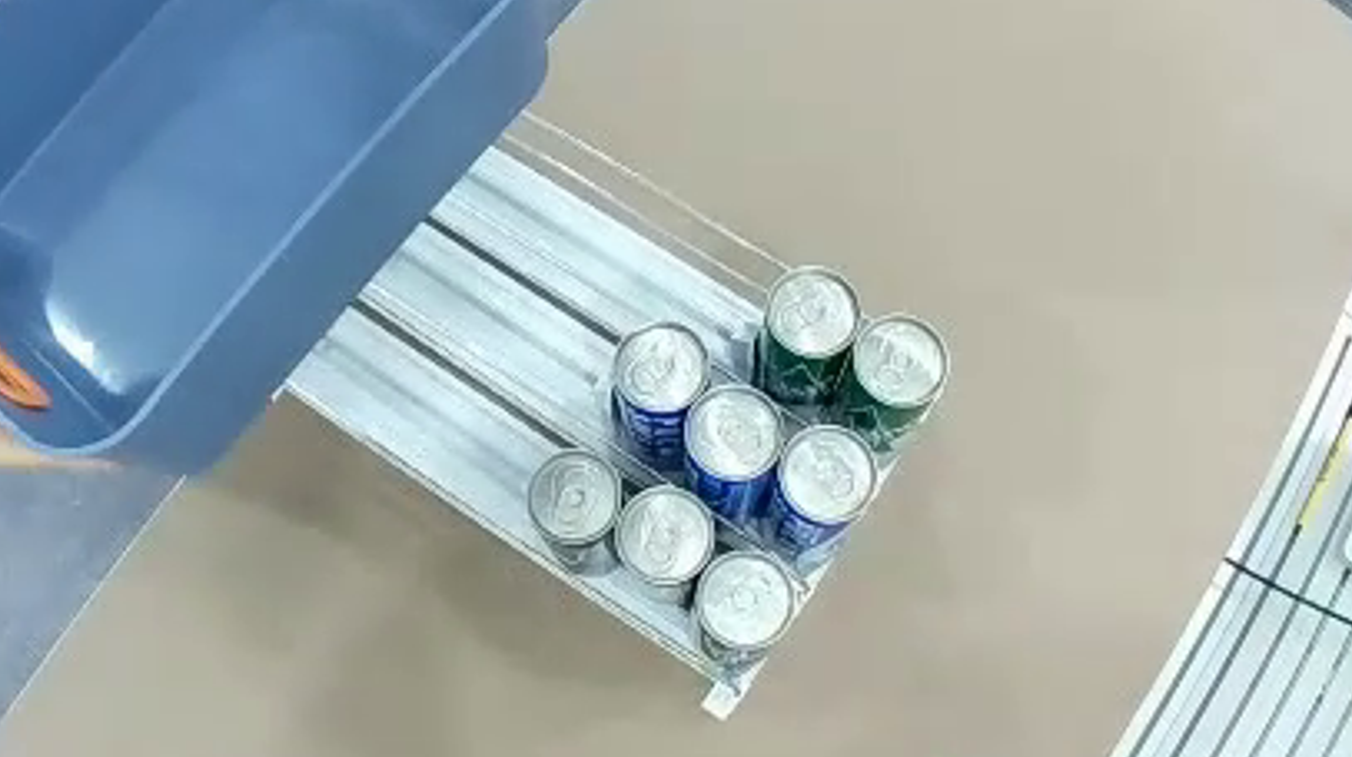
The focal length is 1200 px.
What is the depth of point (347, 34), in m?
0.570
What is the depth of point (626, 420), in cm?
65.6
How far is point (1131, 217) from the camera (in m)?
0.779
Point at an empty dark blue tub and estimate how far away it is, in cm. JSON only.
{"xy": [184, 124], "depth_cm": 56.5}
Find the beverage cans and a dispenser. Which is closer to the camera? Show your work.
Beverage cans: pixel (729, 443), depth: about 60.7 cm
Dispenser: pixel (503, 257), depth: about 79.6 cm
Depths: 60.7 < 79.6
Answer: beverage cans
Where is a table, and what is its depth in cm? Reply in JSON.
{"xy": [1084, 124], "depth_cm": 80.0}
